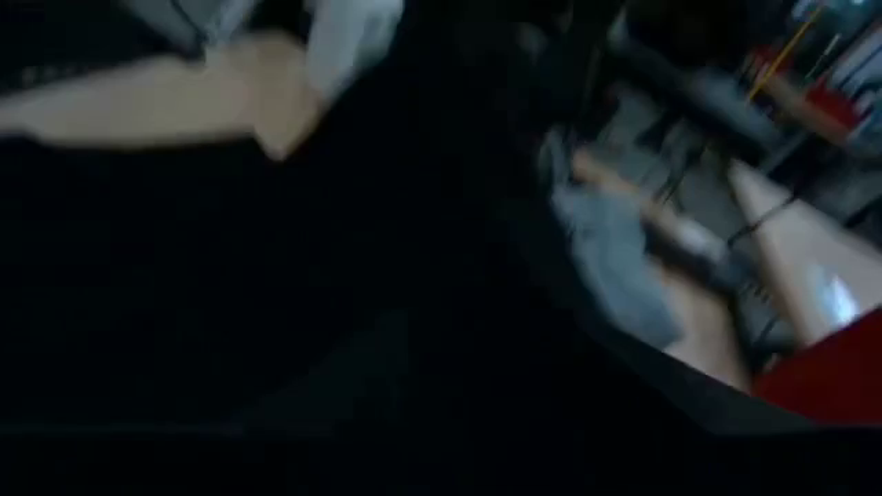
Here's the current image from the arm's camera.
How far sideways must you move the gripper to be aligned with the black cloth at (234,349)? 13.5 centimeters to the left
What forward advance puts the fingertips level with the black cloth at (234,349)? 13.3 centimeters
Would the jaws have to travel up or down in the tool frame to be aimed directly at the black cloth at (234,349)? down
